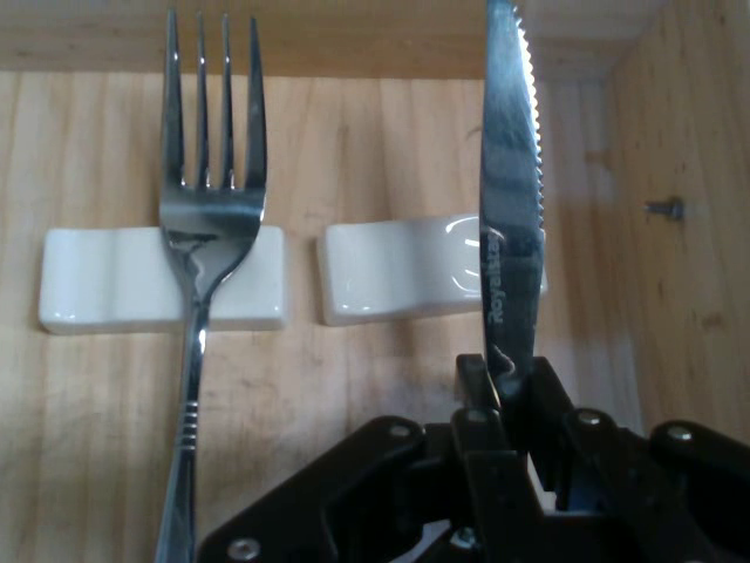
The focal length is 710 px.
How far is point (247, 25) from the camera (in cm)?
22.9
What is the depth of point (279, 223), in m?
0.249
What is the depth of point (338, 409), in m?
0.236
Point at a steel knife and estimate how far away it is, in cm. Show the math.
Position in the image: (513, 233)
Opposite edges: (481, 192), (540, 192)
Size in the image = 540 − 481 = 59 px
True size ≈ 1.4 cm
Distance = focal length × true size ÷ size in the image = 710 × 1.4 ÷ 59 = 16.8 cm
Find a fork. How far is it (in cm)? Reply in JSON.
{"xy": [209, 224], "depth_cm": 22.2}
